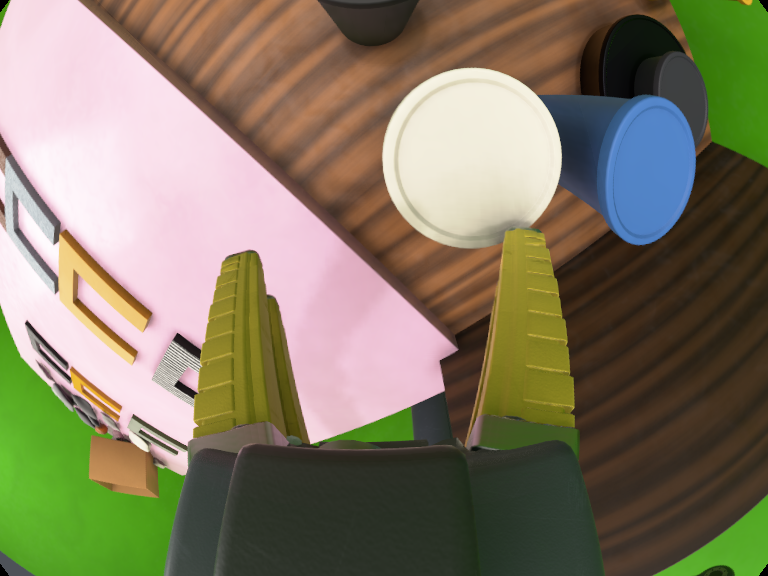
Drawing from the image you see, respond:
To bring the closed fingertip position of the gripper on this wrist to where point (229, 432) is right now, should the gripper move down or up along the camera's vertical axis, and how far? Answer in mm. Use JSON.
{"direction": "down", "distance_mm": 44}

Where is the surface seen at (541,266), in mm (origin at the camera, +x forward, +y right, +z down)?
(98, 61, -8)

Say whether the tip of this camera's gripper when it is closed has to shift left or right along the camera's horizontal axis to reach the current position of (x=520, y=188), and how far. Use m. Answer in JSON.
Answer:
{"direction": "right", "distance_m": 0.069}

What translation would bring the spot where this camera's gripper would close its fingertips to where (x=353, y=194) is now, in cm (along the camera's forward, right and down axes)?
(18.7, -3.6, -10.5)

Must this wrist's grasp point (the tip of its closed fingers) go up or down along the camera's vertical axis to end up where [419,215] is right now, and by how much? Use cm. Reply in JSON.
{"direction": "up", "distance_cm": 2.6}

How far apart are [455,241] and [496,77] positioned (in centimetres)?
8.3

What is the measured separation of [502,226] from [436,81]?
3.11 inches

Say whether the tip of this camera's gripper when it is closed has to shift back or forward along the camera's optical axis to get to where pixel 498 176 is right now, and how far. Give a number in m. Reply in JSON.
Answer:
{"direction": "back", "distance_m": 0.025}

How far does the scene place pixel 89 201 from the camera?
0.264m

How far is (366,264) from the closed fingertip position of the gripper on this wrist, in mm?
208

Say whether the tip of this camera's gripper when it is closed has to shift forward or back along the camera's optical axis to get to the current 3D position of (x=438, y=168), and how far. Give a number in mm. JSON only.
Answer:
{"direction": "back", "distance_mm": 26}

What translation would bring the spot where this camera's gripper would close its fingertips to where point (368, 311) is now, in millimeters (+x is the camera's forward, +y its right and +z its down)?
(251, -21, 42)

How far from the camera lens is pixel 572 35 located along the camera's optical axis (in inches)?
7.66

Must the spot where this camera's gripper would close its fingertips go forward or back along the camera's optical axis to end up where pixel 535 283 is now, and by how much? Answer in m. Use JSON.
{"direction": "back", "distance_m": 0.056}

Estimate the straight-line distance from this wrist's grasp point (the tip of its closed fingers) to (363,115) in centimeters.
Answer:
22.6

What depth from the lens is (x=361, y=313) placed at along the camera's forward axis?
1.311 ft

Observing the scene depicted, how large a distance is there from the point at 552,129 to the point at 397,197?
84 mm

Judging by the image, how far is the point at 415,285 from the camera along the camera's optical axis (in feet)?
1.364

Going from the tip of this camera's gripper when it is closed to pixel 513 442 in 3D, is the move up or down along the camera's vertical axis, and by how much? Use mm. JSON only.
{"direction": "down", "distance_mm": 41}

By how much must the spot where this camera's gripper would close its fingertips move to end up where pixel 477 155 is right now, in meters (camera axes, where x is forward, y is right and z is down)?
(-0.031, 0.044, -0.052)
